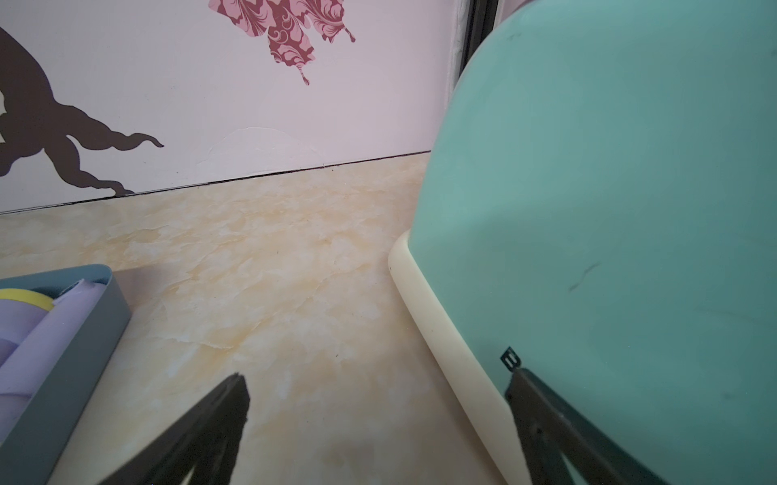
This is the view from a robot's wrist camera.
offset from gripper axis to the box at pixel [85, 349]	20.3 cm to the left and 6.1 cm down
